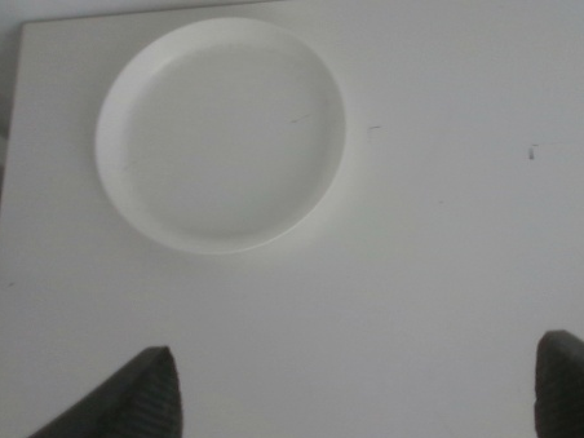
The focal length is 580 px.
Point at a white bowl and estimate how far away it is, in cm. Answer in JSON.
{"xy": [220, 129], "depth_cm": 44.5}
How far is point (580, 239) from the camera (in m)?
0.395
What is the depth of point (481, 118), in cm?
42.9
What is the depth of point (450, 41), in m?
0.454
